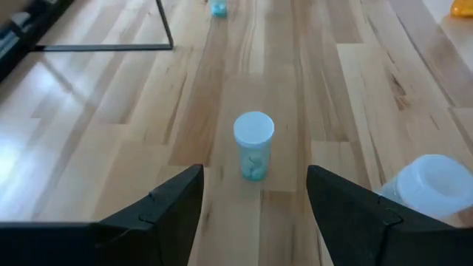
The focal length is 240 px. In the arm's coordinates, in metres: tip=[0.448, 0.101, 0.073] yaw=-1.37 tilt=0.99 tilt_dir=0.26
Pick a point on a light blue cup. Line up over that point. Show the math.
Light blue cup: pixel (253, 125)
Spot straight below the gripper: (262, 228)
Gap right in the image ~ -0.002 m
Gap up in the image ~ 0.048 m
Image right, in the arm's axes = (cos(yaw), sin(yaw)) = (cos(-1.37), sin(-1.37)) = (0.199, -0.980)
Image up, in the arm's axes = (-sin(yaw), cos(yaw)) = (0.980, 0.199)
Move = gap right * image right + gap up * image up = -0.002 * (0.199, -0.980) + 0.048 * (0.980, 0.199) = (0.047, 0.012) m
Goal = tip + move = (0.448, 0.101) + (0.047, 0.012) = (0.495, 0.113) m
Length of the move = sqrt(0.047**2 + 0.012**2) = 0.049 m
Lined up already (within 0.02 m)? 0.049 >= 0.02, so no
